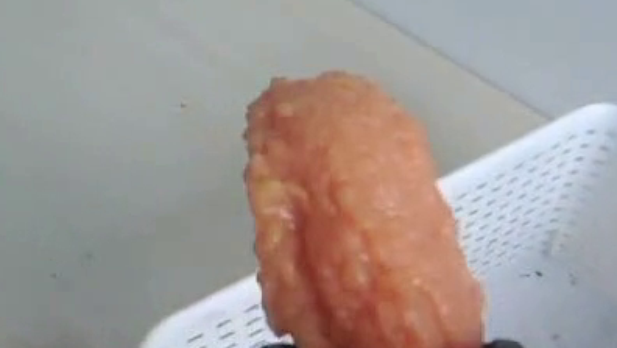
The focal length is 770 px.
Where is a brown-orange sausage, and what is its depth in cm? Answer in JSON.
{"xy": [366, 266], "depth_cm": 10.5}
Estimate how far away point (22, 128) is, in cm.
38.9
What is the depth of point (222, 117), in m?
0.41
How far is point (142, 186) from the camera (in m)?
0.37
